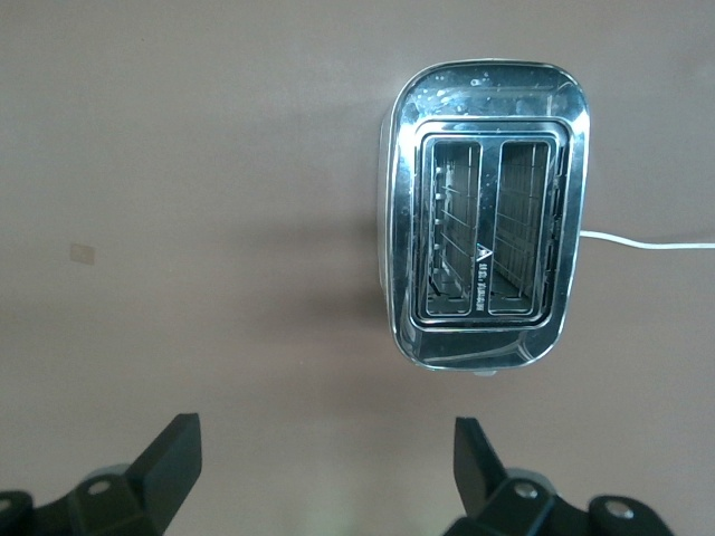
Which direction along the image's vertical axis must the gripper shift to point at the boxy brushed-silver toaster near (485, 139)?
up

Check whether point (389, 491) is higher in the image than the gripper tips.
no

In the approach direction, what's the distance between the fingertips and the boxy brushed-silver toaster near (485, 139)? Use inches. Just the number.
7.0

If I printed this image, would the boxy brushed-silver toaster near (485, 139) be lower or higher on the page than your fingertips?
higher

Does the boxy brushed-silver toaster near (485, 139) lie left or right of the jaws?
right

